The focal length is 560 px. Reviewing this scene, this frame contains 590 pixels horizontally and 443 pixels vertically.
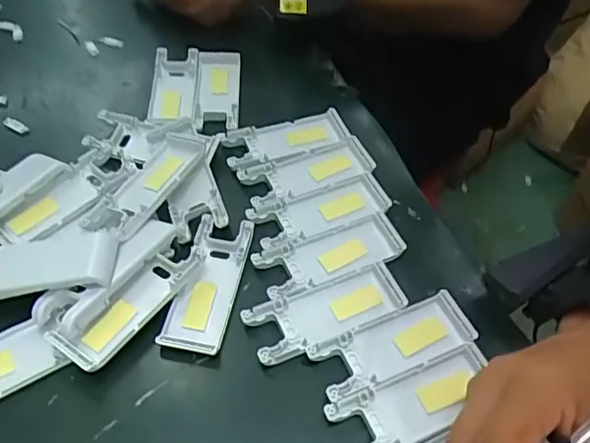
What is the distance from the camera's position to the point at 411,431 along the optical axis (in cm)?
32.7

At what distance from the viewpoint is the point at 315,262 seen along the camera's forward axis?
398mm

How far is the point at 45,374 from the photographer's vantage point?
337mm

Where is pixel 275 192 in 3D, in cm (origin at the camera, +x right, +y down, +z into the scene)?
(-1.5, -2.2, 43.1)

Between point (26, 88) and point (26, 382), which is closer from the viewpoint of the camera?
point (26, 382)

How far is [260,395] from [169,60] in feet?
1.08

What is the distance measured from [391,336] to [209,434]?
0.13m

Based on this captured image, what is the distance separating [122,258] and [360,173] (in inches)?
7.58

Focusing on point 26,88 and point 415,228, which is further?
point 26,88

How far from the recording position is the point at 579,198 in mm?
1271

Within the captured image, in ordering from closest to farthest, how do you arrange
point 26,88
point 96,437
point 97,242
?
point 96,437 → point 97,242 → point 26,88

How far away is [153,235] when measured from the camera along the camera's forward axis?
384 mm

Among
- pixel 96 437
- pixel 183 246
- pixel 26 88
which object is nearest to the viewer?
pixel 96 437

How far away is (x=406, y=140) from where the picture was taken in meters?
0.99

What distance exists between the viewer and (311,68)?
53.7 cm

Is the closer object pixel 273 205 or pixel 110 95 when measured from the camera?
pixel 273 205

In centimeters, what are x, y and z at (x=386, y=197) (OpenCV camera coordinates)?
(7.0, -1.8, 42.5)

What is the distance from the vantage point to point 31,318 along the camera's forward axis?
13.78 inches

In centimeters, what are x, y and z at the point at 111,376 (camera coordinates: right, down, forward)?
(-11.2, 9.5, 34.2)

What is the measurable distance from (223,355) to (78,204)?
0.16 metres

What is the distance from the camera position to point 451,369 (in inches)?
13.78

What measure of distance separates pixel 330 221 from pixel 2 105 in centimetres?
30.6

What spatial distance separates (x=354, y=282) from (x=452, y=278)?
70mm
